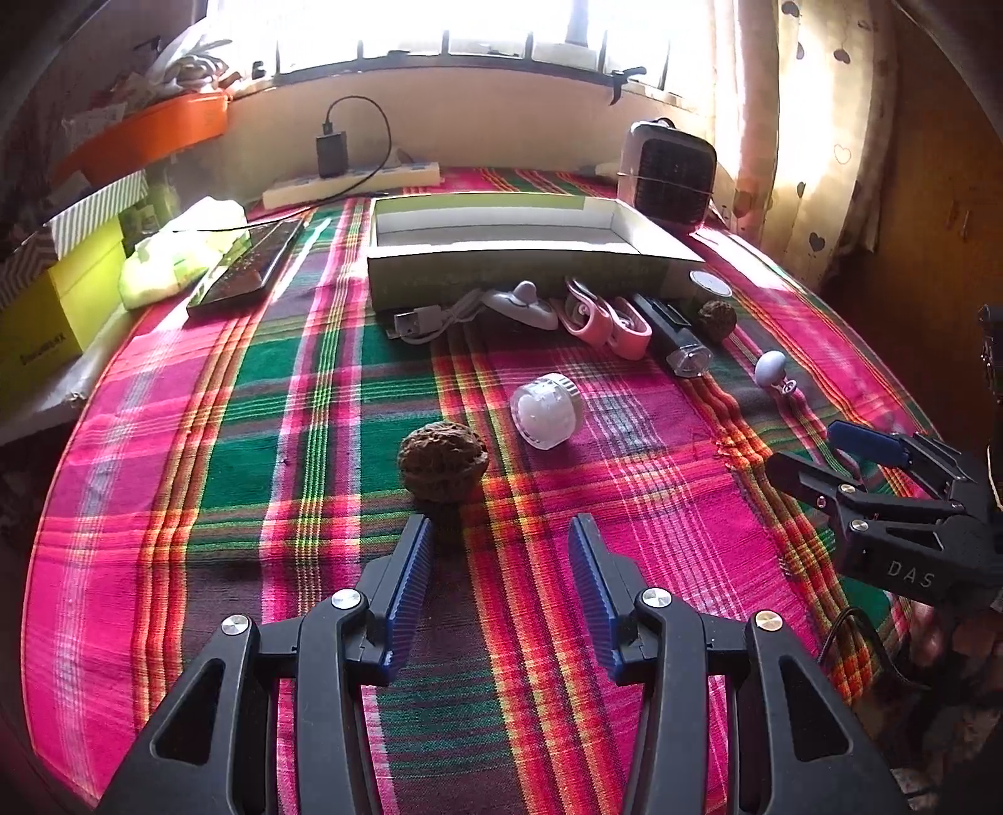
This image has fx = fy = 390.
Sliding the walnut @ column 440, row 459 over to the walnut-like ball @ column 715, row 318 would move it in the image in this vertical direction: up.
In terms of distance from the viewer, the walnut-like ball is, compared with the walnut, farther.
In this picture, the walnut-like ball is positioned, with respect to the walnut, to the right.
